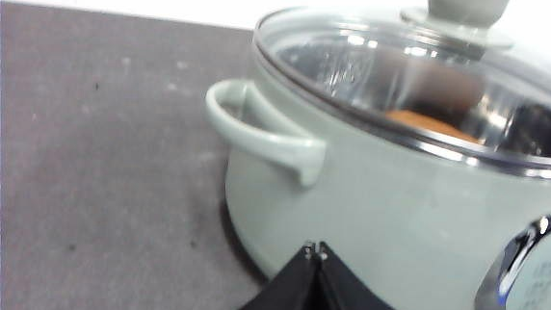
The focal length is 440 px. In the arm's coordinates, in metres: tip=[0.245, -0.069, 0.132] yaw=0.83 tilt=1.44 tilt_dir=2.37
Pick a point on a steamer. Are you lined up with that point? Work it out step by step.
Steamer: pixel (385, 216)
Where the gripper would land, going straight down: below the image
Error right in the image: about 0.038 m
Error up in the image: about 0.062 m
Image right, in the arm's axes = (cos(yaw), sin(yaw)) = (cos(0.83), sin(0.83)) = (0.675, 0.738)
Image up, in the arm's axes = (-sin(yaw), cos(yaw)) = (-0.738, 0.675)
Move = error right * image right + error up * image up = 0.038 * (0.675, 0.738) + 0.062 * (-0.738, 0.675) = (-0.020, 0.070) m
Target = tip + move = (0.245, -0.069) + (-0.020, 0.070) = (0.225, 0.001) m
Distance to move = sqrt((-0.020)^2 + 0.070^2) = 0.073 m
Lined up (within 0.02 m)? 0.073 >= 0.02, so no
